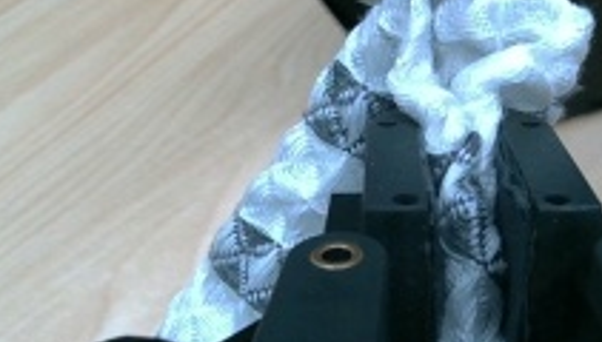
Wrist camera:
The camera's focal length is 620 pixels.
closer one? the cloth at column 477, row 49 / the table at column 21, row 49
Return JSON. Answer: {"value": "cloth"}
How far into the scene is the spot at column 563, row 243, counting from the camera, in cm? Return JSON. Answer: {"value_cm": 7.7}
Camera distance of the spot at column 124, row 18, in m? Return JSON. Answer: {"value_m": 0.290}
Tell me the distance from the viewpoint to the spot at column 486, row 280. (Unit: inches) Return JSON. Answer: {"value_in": 3.5}
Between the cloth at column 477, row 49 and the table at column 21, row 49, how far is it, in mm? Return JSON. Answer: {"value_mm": 241}
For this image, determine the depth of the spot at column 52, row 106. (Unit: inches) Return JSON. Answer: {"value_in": 10.4}
